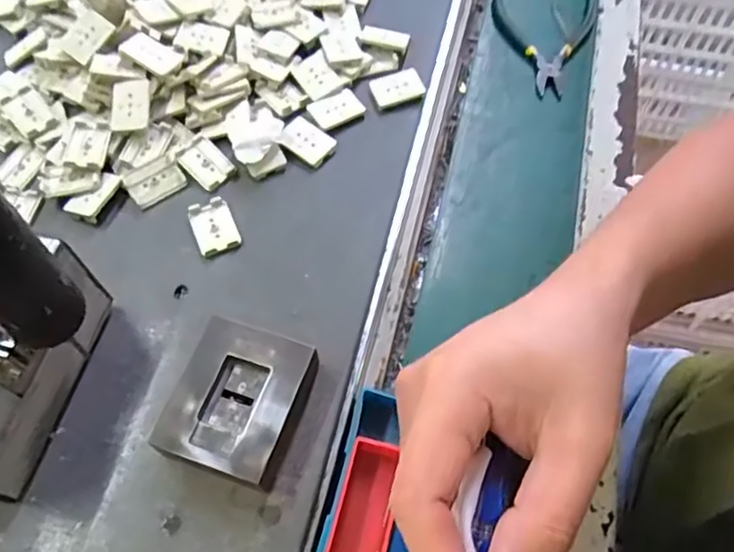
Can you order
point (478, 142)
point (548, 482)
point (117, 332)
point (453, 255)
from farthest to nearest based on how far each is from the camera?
1. point (478, 142)
2. point (453, 255)
3. point (117, 332)
4. point (548, 482)

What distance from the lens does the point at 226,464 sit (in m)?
0.329

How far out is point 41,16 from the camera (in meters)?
0.509

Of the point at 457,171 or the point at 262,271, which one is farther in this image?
the point at 457,171

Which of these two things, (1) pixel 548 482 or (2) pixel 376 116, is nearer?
(1) pixel 548 482

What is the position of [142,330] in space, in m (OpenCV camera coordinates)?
(-0.140, 0.034, 0.395)

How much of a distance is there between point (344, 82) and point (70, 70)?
204mm

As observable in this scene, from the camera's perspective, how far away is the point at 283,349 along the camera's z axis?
359 mm

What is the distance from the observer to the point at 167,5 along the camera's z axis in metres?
0.481

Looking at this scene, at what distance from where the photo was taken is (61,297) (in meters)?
0.254

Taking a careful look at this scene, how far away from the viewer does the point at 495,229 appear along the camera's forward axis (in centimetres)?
46.4

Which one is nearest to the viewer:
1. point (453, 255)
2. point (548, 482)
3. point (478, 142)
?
point (548, 482)

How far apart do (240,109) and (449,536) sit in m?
0.357

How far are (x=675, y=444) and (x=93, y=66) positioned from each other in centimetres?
48.5

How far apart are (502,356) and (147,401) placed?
0.807 ft

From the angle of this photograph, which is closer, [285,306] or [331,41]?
[285,306]

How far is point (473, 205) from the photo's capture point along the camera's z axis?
475 millimetres

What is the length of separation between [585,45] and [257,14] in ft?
0.926

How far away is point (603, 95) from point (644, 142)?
58.7 cm

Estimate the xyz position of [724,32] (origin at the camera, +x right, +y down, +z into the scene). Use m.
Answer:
(0.483, -0.328, 0.854)

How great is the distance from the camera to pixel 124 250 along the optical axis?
0.422 meters

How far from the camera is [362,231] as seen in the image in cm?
42.5

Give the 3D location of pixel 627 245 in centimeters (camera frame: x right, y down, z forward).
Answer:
(11.1, -1.3, 26.9)
